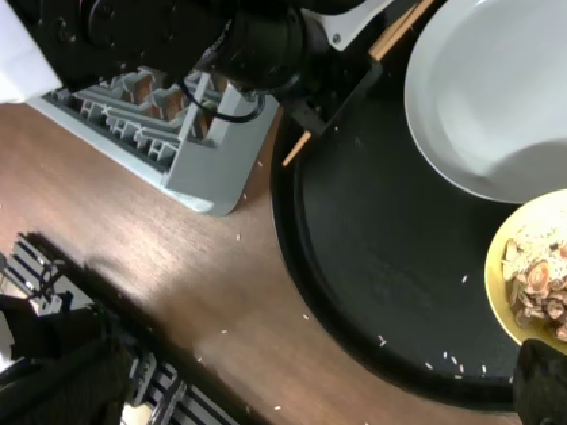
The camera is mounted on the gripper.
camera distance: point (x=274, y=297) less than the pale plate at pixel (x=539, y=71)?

no

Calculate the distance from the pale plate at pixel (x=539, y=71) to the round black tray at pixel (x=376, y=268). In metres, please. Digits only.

0.210

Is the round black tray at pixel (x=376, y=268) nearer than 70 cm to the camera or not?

yes

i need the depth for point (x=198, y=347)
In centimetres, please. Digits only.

48.9

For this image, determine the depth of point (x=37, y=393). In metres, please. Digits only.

0.072

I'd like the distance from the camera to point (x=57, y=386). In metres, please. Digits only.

0.075

